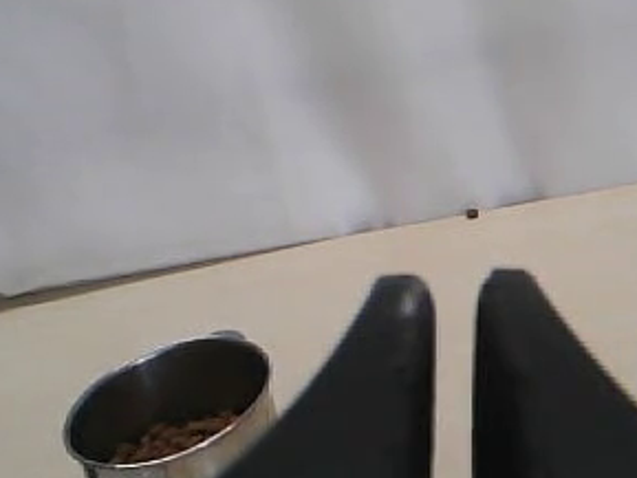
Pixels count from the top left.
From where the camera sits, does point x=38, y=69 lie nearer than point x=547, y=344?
nope
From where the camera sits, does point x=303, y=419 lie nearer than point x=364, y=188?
yep
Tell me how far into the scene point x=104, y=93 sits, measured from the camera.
around 698 mm
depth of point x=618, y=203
around 684 mm
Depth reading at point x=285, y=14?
around 665 mm
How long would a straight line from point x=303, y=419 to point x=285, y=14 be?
around 599 mm
